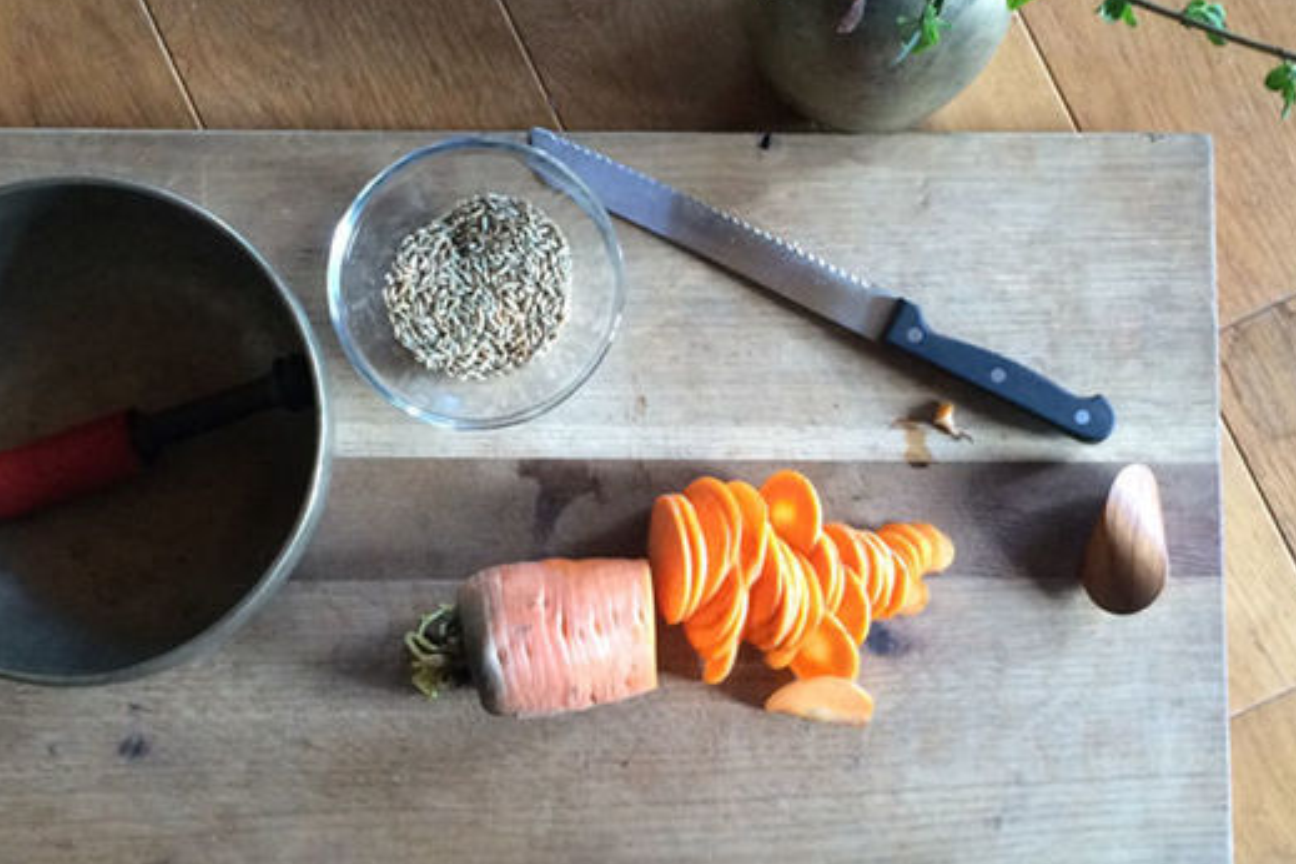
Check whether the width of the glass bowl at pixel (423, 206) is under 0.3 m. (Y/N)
Y
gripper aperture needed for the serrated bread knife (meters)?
0.02
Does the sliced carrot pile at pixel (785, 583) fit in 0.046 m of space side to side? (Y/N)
N
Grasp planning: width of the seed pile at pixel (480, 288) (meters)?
0.09
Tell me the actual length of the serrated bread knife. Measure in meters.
0.31
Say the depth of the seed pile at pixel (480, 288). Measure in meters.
1.20
